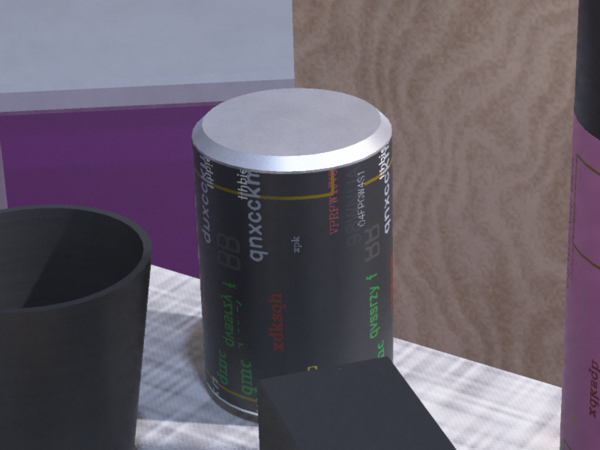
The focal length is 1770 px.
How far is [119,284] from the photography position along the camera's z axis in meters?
0.59

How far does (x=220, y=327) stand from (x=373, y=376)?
4.49 inches

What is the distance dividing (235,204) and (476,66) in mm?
258

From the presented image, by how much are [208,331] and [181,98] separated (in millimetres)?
921

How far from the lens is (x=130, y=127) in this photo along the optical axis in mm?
2677

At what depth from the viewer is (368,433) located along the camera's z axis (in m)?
0.53

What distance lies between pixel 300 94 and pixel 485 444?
149 millimetres

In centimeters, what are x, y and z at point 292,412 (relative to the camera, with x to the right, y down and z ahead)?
(-0.2, 5.8, 54.3)

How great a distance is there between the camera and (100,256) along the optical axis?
64.5 centimetres

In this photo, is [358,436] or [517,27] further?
[517,27]

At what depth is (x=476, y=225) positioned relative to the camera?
891 mm

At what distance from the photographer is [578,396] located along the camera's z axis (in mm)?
555

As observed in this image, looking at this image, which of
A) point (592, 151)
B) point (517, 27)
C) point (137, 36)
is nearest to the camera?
point (592, 151)

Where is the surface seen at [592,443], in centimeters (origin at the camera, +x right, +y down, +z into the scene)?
(9.2, 6.8, 55.3)

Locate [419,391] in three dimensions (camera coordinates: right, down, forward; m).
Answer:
(0.047, 0.065, 0.687)

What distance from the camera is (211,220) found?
64.4cm

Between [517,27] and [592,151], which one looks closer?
[592,151]

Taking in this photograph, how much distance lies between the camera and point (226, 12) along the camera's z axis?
1729 millimetres

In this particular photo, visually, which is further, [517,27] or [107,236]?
[517,27]

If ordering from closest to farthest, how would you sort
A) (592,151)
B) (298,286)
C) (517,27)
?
1. (592,151)
2. (298,286)
3. (517,27)

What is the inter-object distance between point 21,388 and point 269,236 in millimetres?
105

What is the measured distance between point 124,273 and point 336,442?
0.461 ft

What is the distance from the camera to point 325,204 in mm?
627
